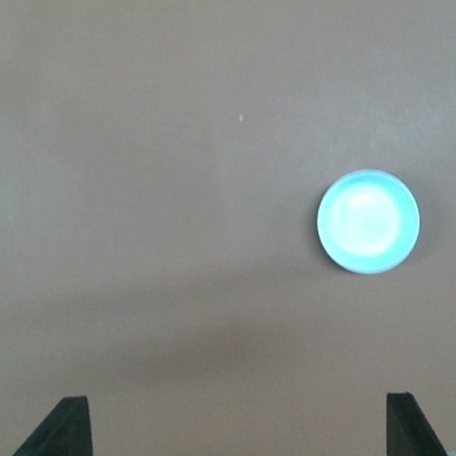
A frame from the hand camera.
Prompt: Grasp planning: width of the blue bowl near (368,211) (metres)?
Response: Maybe 0.123 m.

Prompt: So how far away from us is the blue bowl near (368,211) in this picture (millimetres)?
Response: Depth: 634 mm.

